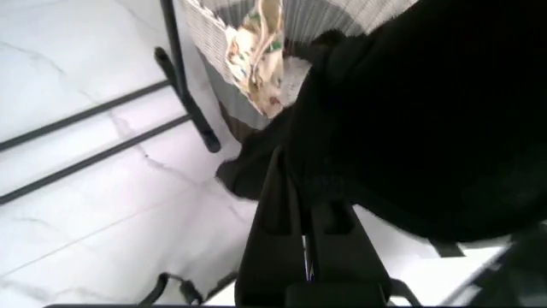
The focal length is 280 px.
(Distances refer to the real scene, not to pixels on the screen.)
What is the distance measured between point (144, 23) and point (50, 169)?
579 millimetres

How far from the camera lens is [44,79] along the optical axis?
83.0 centimetres

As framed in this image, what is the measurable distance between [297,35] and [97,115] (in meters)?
0.643

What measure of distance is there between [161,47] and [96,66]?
0.697 ft

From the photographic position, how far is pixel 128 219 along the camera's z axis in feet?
2.400

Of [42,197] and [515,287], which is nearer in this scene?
[515,287]

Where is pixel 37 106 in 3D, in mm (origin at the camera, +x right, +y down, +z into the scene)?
(-681, -142, 795)

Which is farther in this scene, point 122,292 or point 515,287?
point 122,292

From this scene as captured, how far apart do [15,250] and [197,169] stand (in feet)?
1.516

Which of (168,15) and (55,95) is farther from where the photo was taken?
(55,95)

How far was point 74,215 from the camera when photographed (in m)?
0.709

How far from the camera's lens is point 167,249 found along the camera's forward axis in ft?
2.377

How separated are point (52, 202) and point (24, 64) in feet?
1.498

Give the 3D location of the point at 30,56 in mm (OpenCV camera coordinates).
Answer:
(-746, -305, 847)

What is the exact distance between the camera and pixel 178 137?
33.24 inches

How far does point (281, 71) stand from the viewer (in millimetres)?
452

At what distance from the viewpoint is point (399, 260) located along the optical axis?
833mm

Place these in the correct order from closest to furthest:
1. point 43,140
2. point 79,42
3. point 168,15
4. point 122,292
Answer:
1. point 168,15
2. point 122,292
3. point 43,140
4. point 79,42

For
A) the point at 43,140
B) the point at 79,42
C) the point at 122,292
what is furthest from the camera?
the point at 79,42

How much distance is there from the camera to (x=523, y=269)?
1.146 feet

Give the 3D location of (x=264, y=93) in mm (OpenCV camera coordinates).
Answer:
(-12, -103, 465)

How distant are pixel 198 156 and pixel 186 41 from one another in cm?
44.2

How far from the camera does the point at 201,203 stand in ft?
2.577
